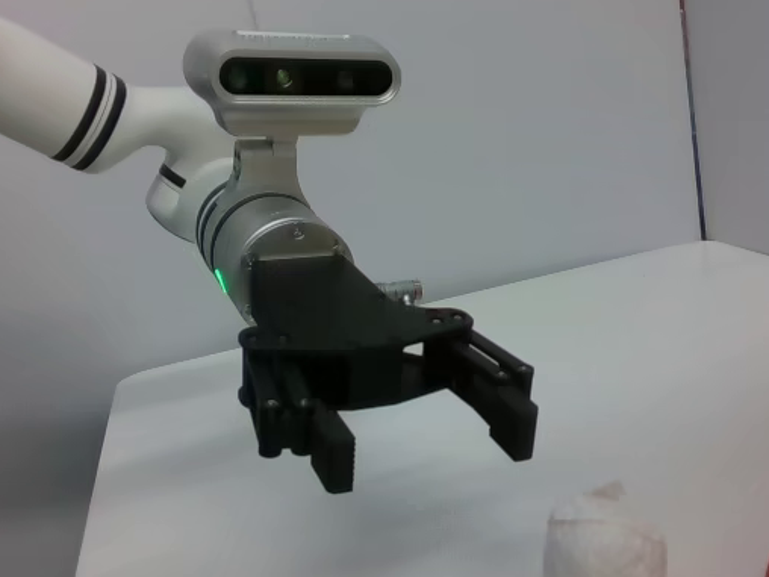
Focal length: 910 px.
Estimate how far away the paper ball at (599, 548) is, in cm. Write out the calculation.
True span ≈ 5.2 cm
Edges: (545, 548), (666, 548)
Span in pixels = 666 - 545 = 121 px
Distance from the camera = focal length × true span / span in pixels = 910 × 5.2 / 121 = 39.1 cm
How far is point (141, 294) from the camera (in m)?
0.88
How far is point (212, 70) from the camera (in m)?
0.40
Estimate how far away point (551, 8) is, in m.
0.88
